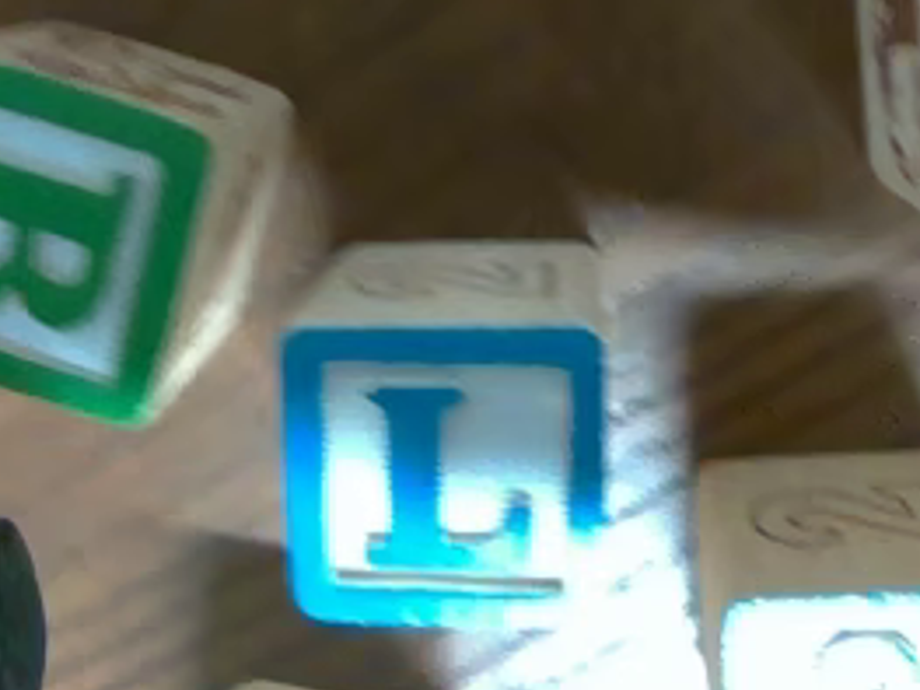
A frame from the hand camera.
Operator: If this photo were mirrored horizontally, would the green block located at x=43, y=176 appear to the right or left of the cube located at x=442, y=345?
Robot: Right
Operator: Reading across the image the way English is read, which one comes earlier, the green block located at x=43, y=176 or the cube located at x=442, y=345?
Robot: The green block
